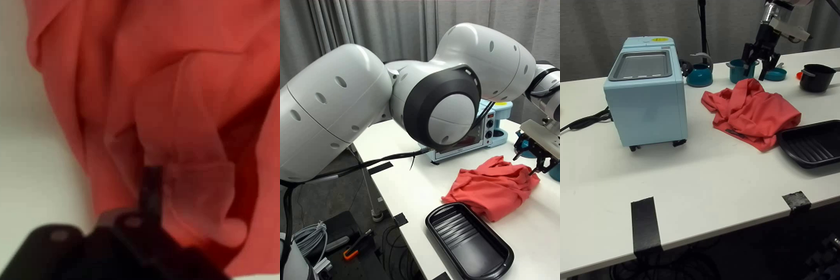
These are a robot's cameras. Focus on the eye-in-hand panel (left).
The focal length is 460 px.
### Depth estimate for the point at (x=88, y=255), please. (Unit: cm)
Looks like 12 cm.

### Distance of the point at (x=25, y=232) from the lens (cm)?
The camera is 23 cm from the point at (x=25, y=232).

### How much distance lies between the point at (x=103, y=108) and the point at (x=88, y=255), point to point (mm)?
99 mm or so.

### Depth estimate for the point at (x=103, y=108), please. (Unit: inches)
Maybe 8 in.

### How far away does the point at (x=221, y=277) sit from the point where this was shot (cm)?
9 cm or so.

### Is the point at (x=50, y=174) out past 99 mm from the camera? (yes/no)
yes

